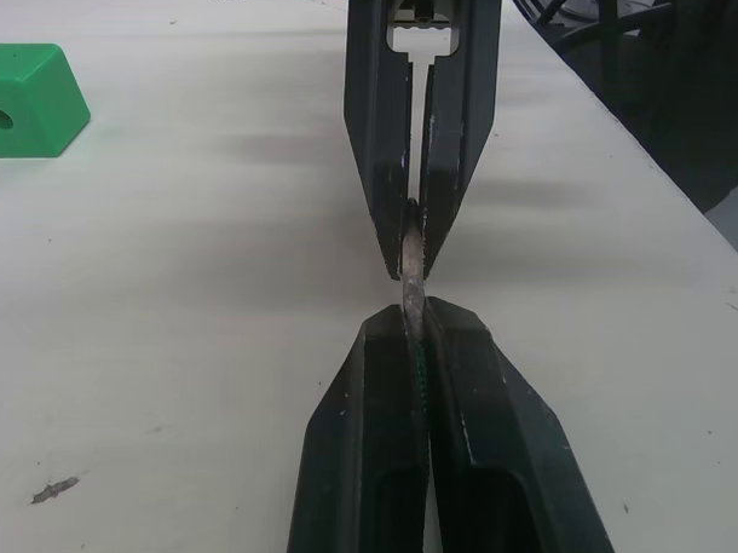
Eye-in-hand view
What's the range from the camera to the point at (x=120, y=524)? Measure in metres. It's about 0.082m away.
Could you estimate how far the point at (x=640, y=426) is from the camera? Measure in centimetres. The depth is 9.5cm.
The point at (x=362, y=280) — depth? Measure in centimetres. 11.9cm, roughly.
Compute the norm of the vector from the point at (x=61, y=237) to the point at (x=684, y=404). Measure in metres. Around 0.163m.
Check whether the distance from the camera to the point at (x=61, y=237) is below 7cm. No.
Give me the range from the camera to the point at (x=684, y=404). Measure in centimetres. I'd estimate 9.8cm.
